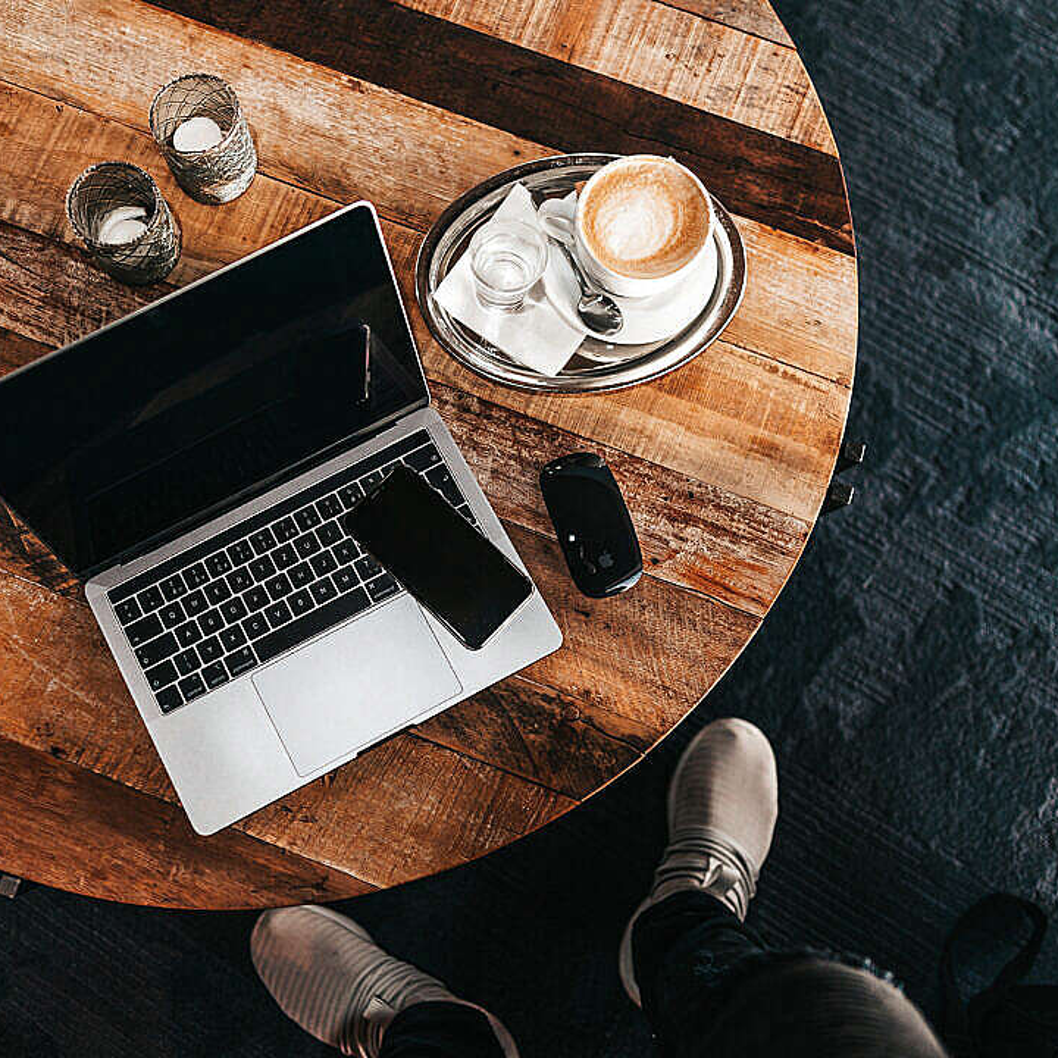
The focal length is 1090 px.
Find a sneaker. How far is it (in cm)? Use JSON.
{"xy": [713, 823], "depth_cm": 114.3}
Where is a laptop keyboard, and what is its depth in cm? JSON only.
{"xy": [265, 582], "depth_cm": 79.0}
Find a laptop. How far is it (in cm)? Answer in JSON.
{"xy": [247, 513], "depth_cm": 79.4}
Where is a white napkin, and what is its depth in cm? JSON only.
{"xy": [519, 326], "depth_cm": 79.2}
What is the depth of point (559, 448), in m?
0.814
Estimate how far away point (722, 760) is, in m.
1.183
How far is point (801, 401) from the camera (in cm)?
81.5
